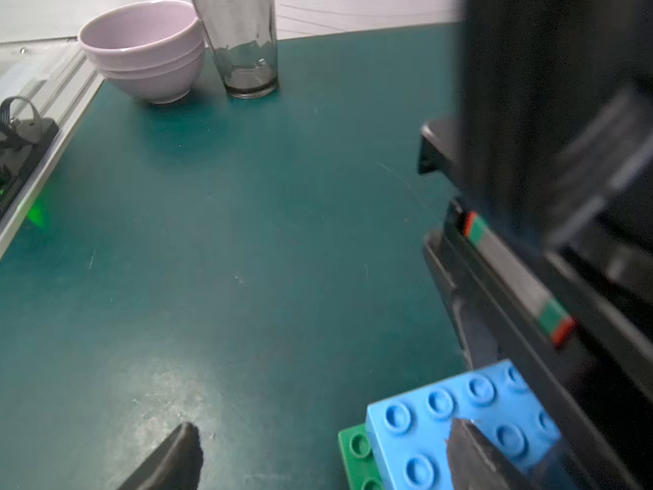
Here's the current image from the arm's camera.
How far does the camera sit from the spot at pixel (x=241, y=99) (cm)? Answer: Close to 37.3 cm.
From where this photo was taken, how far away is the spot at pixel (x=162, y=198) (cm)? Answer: 27.5 cm, roughly.
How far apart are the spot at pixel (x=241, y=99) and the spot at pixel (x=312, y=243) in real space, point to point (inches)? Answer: Around 8.5 in.
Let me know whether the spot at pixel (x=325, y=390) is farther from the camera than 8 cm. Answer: Yes.
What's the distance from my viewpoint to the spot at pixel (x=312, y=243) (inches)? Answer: 9.7 in from the camera.
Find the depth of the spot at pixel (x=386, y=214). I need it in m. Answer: Roughly 0.266 m from the viewpoint.
